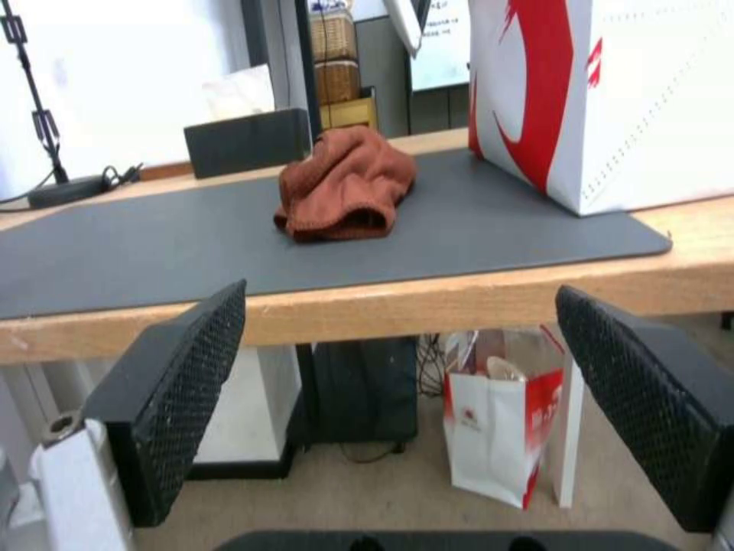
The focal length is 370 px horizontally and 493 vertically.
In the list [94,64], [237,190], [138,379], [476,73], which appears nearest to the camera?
[138,379]

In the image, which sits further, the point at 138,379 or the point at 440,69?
the point at 440,69

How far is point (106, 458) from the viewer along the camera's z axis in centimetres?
6.3

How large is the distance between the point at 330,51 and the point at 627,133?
223.5 cm

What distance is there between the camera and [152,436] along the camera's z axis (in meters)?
0.068

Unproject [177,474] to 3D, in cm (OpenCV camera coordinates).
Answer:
(-4.0, 3.0, 7.7)

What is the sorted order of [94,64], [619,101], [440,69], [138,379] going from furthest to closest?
1. [440,69]
2. [94,64]
3. [619,101]
4. [138,379]

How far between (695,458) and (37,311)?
0.359 meters

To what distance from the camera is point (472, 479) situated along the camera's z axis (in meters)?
1.018

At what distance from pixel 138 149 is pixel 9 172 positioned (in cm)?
37.8

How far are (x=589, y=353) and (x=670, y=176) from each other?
0.218 meters

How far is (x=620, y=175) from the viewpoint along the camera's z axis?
253 mm

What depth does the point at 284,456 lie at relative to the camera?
1.180 meters

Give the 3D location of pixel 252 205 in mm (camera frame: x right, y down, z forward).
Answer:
(-143, -70, 456)

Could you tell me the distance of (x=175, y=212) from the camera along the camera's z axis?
1.650 feet

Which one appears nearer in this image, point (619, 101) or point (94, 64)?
point (619, 101)

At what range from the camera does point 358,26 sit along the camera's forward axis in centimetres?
248.5

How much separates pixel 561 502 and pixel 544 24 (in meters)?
0.955

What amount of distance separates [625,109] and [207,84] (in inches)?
27.51

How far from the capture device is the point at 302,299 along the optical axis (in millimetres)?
223

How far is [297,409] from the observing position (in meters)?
1.322

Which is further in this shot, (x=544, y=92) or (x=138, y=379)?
(x=544, y=92)

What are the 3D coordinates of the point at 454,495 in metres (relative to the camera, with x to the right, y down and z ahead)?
(0.234, 0.438, 1.021)
